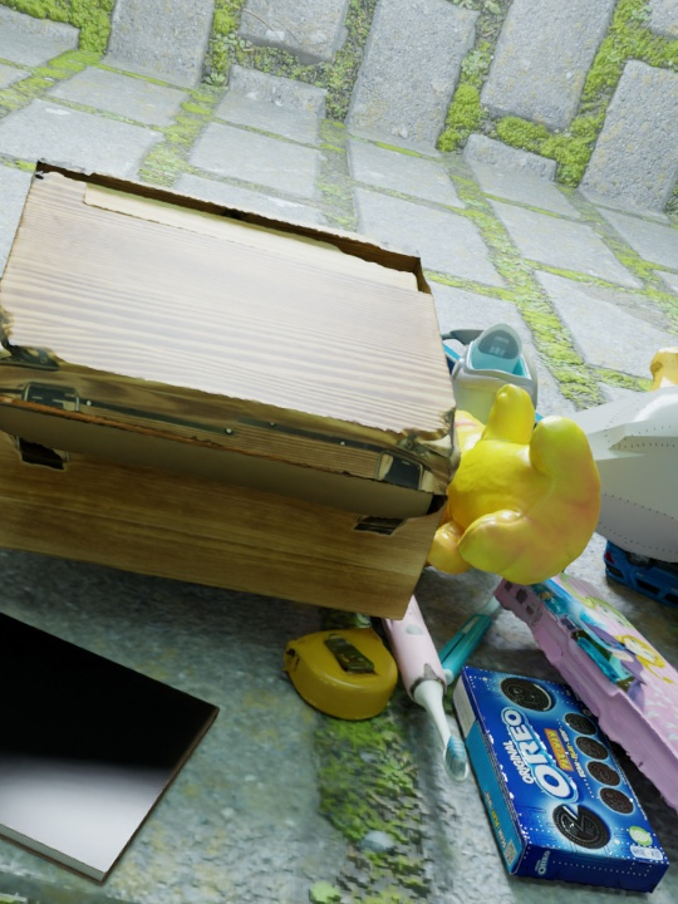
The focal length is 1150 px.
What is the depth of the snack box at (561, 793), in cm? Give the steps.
Endpoints: (466, 667), (652, 890)
Real span ≈ 16.4 cm
Span in the image = sqrt((652 - 466)^2 + (890 - 667)^2) = 290 px
Distance from the camera = focal length * real span / span in the image = 1150 * 16.4 / 290 = 65.0 cm
